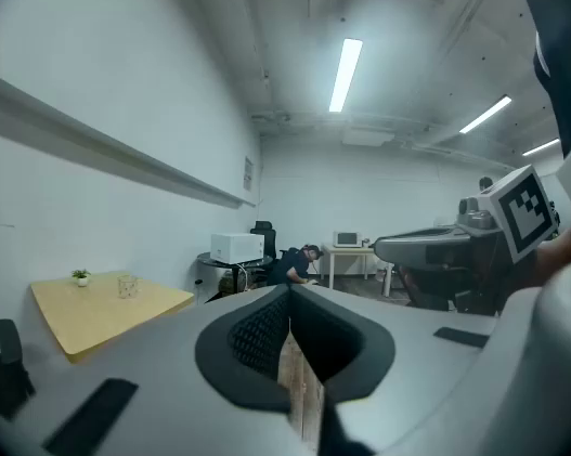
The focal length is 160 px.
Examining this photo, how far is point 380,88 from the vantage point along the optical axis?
1.72 meters

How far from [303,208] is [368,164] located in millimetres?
1773

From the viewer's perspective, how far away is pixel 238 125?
208.7 cm

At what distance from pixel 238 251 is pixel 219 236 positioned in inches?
8.89

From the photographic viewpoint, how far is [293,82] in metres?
1.81

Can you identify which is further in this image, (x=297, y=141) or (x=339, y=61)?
(x=297, y=141)

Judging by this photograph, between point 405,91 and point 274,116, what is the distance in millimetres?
2286

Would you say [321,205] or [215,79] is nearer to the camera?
[215,79]

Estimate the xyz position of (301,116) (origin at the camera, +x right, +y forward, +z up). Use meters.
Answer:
(0.307, 2.587, 2.050)

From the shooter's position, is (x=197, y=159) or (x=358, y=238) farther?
(x=358, y=238)

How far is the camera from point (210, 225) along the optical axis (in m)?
1.94

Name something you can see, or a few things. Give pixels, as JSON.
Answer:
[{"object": "cup", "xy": [128, 285]}]

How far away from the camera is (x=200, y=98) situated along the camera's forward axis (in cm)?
114.2

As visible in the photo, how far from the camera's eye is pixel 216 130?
4.990 feet

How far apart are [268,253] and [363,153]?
9.748 feet

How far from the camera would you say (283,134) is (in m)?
3.32

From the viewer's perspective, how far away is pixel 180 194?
4.410ft

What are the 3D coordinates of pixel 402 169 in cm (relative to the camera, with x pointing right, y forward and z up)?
(270.7, 313.6, 128.4)
